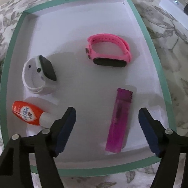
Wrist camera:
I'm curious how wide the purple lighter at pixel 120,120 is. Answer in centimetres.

roughly 1.9 cm

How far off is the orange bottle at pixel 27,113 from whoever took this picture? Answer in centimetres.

roughly 11.4 cm

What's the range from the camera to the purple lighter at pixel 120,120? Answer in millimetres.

roughly 127 mm

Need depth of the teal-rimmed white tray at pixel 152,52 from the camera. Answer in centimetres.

roughly 14.6 cm

